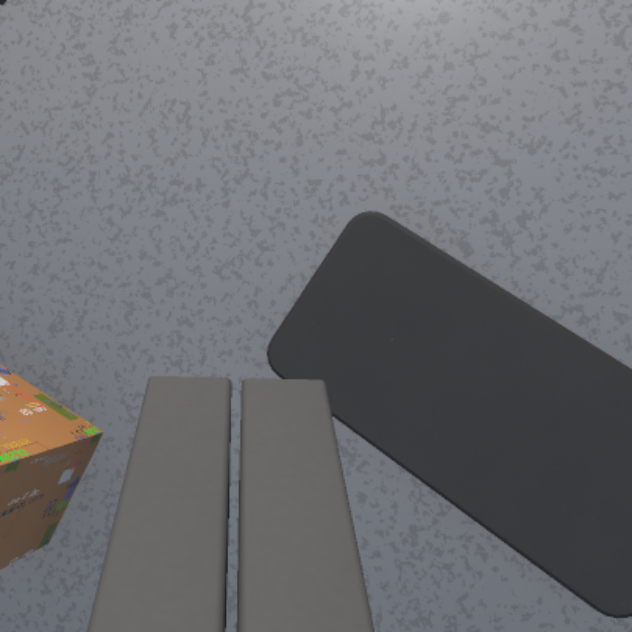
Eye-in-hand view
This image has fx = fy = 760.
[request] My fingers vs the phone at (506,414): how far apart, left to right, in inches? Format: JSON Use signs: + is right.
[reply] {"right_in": 3.7}
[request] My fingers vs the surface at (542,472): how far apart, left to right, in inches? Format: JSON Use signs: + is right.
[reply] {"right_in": 4.1}
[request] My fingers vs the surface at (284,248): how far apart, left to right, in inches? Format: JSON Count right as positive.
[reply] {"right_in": 0.7}
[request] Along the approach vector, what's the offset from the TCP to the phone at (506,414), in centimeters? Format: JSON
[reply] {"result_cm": 14.8}
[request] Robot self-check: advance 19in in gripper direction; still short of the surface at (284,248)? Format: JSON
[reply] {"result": false}
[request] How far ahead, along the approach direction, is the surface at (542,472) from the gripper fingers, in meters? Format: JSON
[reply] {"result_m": 0.135}
